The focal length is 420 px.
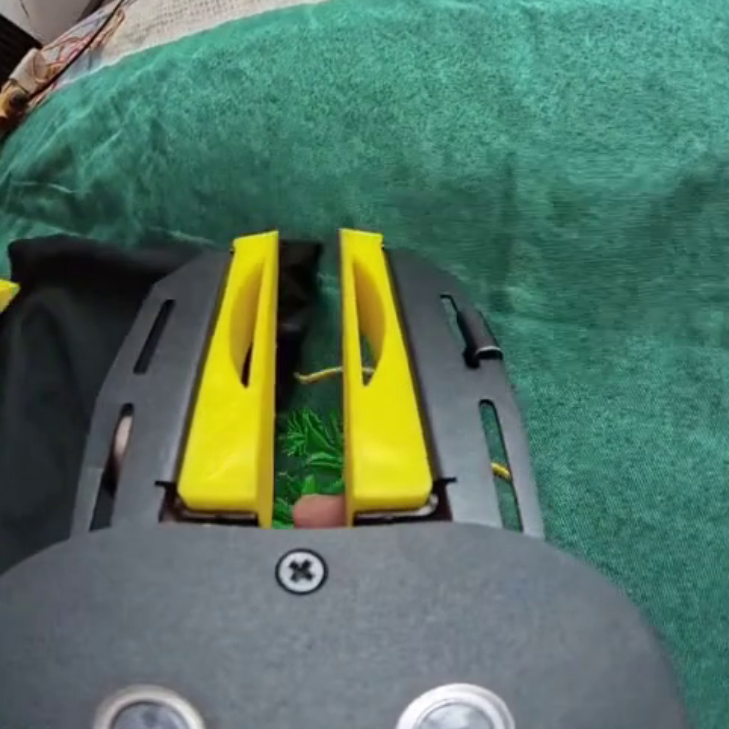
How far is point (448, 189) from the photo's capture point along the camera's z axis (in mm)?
178

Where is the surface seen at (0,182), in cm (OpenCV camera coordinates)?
(-56.0, -24.4, 45.5)

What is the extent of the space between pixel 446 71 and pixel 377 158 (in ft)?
0.195

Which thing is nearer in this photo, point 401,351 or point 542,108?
point 401,351

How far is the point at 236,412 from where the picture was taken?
74 mm

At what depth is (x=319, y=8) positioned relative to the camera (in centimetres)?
21.9

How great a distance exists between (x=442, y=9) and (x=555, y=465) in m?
0.237

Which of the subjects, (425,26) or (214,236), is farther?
(214,236)

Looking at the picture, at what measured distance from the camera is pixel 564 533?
0.154 m

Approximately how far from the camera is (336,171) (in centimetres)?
20.1

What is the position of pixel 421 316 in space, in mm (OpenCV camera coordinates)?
(12, -10, 91)

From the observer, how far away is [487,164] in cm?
17.1

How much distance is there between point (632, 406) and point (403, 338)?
11.4cm

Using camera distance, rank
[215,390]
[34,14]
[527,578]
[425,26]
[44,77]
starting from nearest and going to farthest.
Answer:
[527,578], [215,390], [425,26], [44,77], [34,14]

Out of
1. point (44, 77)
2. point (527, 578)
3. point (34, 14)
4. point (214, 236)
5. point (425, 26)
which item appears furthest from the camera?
point (34, 14)

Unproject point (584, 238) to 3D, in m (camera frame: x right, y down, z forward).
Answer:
(0.090, -0.046, 0.155)

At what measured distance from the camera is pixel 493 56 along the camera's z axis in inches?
6.65

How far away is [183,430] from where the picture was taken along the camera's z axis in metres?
0.070

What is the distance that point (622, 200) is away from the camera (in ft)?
0.485

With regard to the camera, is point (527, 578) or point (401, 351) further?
point (401, 351)

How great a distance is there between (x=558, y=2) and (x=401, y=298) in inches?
7.99

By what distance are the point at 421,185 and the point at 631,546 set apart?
17.6 cm

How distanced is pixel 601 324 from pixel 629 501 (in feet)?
0.225
